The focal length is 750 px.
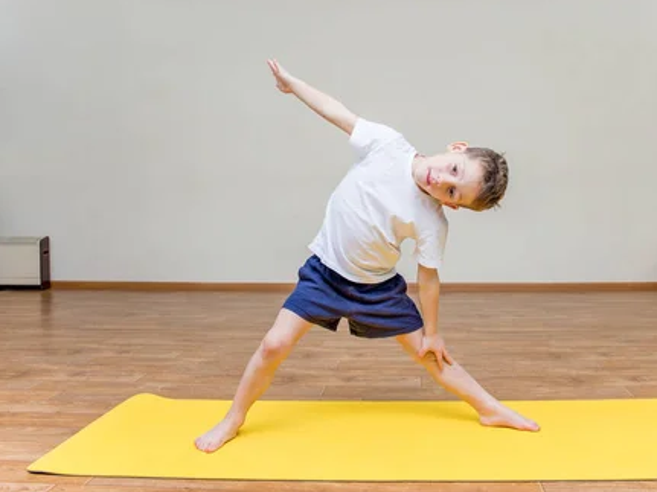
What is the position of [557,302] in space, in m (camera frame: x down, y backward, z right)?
(0.36, -4.65, 1.44)

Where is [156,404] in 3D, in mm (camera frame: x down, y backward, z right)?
(500, -2424, -541)

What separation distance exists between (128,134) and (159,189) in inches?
17.9

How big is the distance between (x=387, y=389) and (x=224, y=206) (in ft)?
9.97

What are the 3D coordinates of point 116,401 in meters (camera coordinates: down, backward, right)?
(0.51, -2.54, -0.70)

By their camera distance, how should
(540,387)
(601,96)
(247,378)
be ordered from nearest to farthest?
1. (247,378)
2. (540,387)
3. (601,96)

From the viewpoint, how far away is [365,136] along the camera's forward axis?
6.77ft

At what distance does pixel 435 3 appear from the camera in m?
5.17

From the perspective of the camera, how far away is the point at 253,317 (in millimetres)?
4230

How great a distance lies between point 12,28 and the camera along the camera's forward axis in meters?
5.60

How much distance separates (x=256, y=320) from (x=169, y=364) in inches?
42.4

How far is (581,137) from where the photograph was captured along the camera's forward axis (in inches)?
202

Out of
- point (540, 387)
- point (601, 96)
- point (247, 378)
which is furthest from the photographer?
point (601, 96)

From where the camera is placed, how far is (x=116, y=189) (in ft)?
18.2

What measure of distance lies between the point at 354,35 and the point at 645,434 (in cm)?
386

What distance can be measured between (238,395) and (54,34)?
14.2ft

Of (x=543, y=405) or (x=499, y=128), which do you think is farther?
(x=499, y=128)

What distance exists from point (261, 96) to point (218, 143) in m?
0.46

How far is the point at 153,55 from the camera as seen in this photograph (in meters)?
5.44

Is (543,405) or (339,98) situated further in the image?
(339,98)

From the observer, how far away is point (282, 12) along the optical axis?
531 cm

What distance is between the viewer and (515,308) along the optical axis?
14.5ft

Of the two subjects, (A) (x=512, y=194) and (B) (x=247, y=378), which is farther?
(A) (x=512, y=194)
